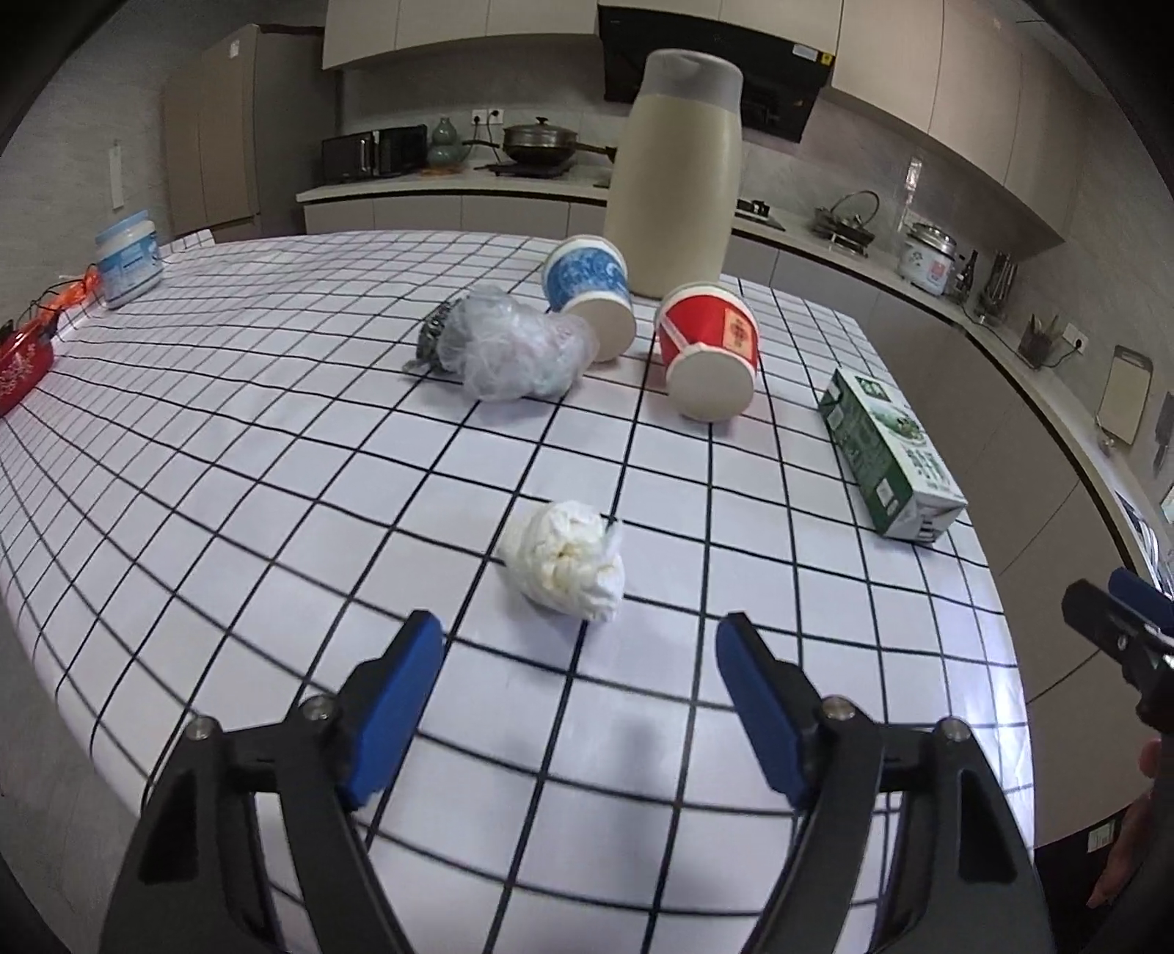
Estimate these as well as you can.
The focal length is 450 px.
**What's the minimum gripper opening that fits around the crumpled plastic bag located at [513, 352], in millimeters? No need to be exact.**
~54 millimetres

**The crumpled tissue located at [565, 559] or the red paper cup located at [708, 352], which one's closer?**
The crumpled tissue

